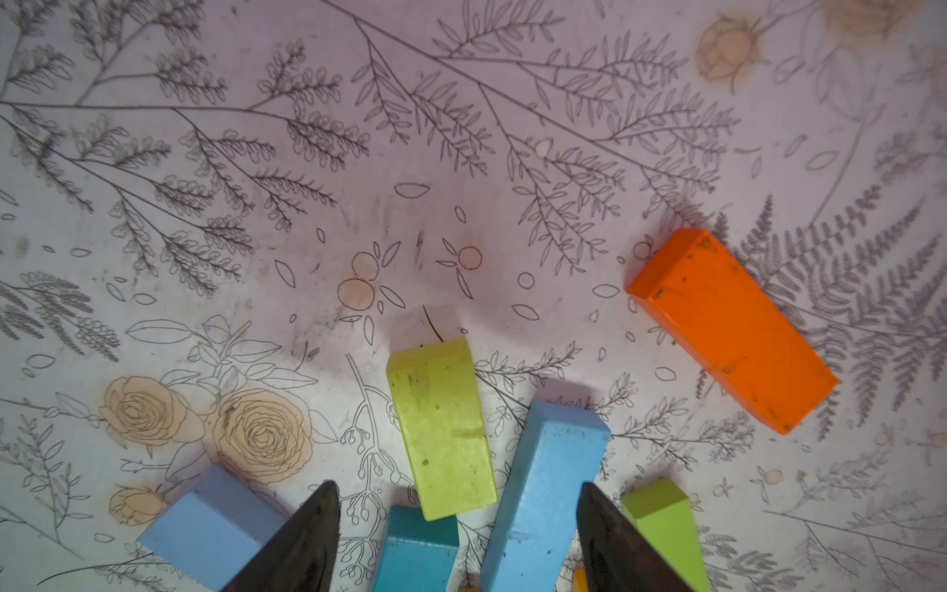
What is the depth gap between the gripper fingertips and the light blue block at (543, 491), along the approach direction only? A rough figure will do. about 2 centimetres
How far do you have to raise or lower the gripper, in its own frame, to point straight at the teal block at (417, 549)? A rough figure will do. down: 5 centimetres
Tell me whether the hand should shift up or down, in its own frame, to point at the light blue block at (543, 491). down
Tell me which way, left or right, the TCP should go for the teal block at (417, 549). left
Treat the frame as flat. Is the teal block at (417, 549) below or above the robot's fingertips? below
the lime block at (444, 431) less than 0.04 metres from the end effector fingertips yes
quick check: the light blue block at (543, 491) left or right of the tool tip right
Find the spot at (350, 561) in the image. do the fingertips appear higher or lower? higher
